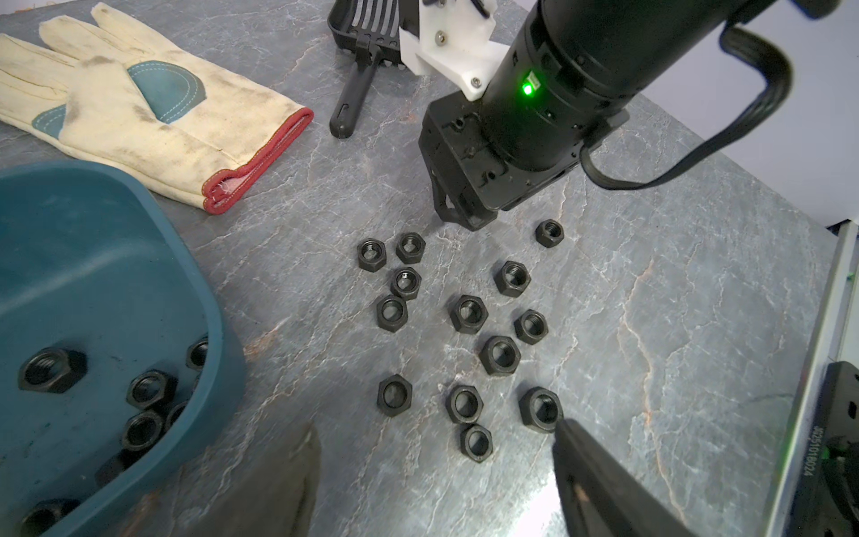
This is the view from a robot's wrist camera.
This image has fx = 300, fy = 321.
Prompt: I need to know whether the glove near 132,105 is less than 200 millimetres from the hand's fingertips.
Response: Nope

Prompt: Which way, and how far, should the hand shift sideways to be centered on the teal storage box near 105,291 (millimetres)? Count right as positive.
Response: -206

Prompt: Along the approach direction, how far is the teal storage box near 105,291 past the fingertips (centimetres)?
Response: 9.9

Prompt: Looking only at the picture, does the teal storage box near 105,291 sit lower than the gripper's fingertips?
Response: Nope

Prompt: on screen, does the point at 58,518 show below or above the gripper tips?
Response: Below

